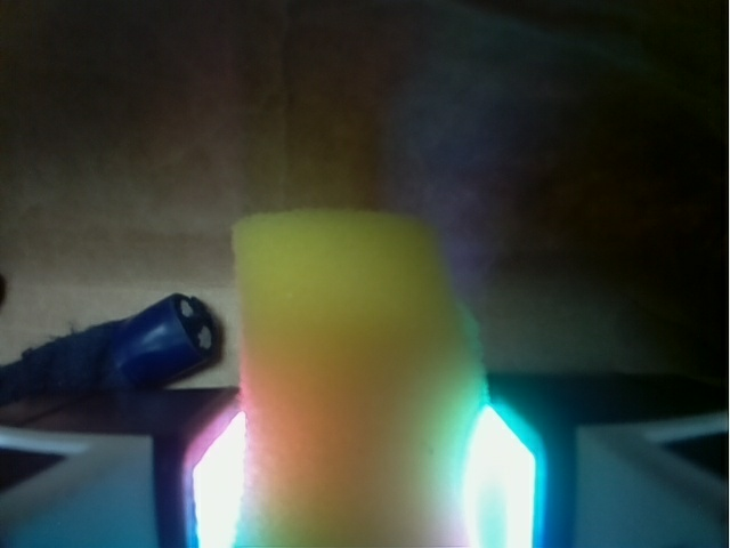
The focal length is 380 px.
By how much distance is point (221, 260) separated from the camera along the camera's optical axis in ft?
0.222

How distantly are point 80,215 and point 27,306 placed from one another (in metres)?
0.020

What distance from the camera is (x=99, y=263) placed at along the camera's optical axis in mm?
66

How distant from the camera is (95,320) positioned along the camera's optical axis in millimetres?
66

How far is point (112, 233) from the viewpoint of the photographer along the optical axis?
6.5 cm

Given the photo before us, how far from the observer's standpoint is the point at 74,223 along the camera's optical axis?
65mm

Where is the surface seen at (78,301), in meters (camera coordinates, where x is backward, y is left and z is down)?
(-0.066, 0.049, 0.004)

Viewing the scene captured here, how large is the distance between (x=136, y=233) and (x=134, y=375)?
0.025 m

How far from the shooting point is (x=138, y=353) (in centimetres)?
6.3

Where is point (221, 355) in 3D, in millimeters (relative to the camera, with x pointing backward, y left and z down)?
(-67, 22, 14)

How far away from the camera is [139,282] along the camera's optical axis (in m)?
0.066

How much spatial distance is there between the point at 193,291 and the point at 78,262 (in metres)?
0.022

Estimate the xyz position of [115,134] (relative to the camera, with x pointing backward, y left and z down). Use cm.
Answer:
(-6.1, 3.9, -2.4)

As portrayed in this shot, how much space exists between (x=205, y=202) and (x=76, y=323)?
0.106 ft

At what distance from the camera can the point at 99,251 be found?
0.065 m

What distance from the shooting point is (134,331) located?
0.064 metres
